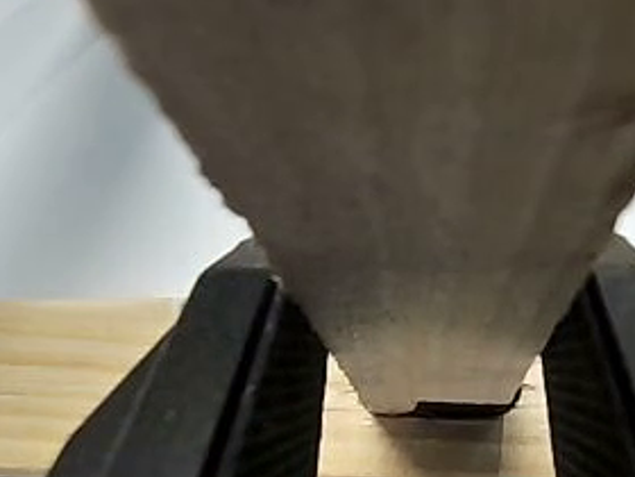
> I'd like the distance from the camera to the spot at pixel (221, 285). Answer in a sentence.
The spot at pixel (221, 285) has a depth from the camera of 0.075 m.
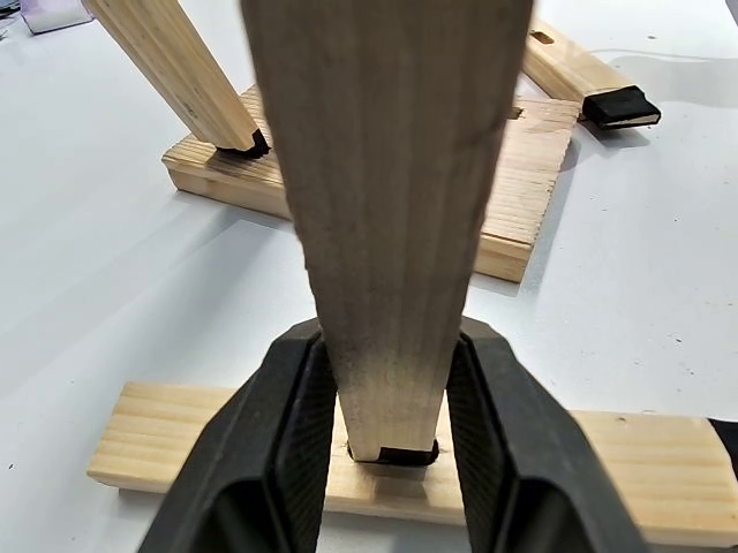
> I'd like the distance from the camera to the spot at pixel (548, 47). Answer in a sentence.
The spot at pixel (548, 47) has a depth from the camera of 0.280 m.
